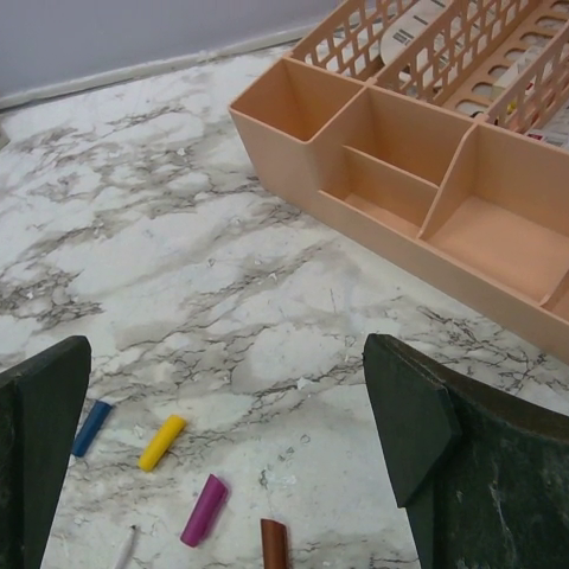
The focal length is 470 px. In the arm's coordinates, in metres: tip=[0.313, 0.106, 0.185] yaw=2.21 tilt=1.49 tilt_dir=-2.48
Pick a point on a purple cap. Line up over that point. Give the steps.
Purple cap: pixel (212, 497)
Going straight down, the gripper lands at: (324, 468)
Error right in the picture ≈ -0.068 m
Error up in the picture ≈ -0.013 m
Picture right, in the arm's axes = (cos(yaw), sin(yaw)) = (cos(2.21), sin(2.21)) = (-0.597, 0.803)
Picture up, in the arm's axes = (-sin(yaw), cos(yaw)) = (-0.803, -0.597)
Move = error right × picture right + error up × picture up = -0.068 × (-0.597, 0.803) + (-0.013) × (-0.803, -0.597) = (0.051, -0.047) m
New position = tip + move = (0.313, 0.106) + (0.051, -0.047) = (0.364, 0.059) m
Length of the move = √(0.051² + (-0.047)²) = 0.069 m
Lined up before the move (within 0.02 m)? 0.069 ≥ 0.02, so no
